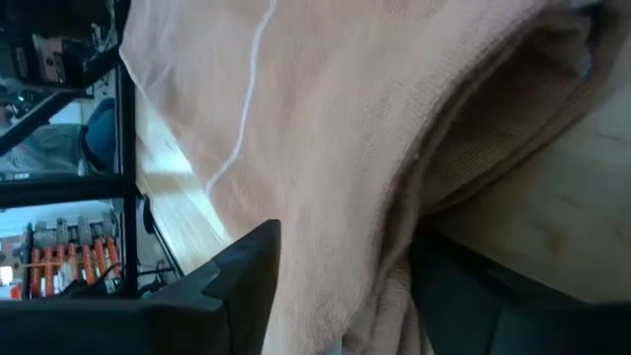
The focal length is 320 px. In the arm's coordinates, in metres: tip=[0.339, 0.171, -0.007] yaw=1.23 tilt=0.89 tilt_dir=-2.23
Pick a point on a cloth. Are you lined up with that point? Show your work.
Cloth: at (491, 92)
Where the gripper would land, going straight down: (367, 226)
Gap right in the image ≈ 0.041 m
Gap up in the image ≈ 0.043 m
Image right, in the arm's axes = (cos(yaw), sin(yaw)) = (cos(1.23), sin(1.23)) = (0.334, 0.942)
Image up, in the arm's axes = (-sin(yaw), cos(yaw)) = (-0.942, 0.334)
Move = gap right × image right + gap up × image up = 0.041 × (0.334, 0.942) + 0.043 × (-0.942, 0.334) = (-0.027, 0.053) m
Goal = tip + move = (0.339, 0.171) + (-0.027, 0.053) = (0.312, 0.224) m
Distance to move = √((-0.027)² + 0.053²) = 0.059 m
Lined up (within 0.02 m)? 0.059 ≥ 0.02, so no
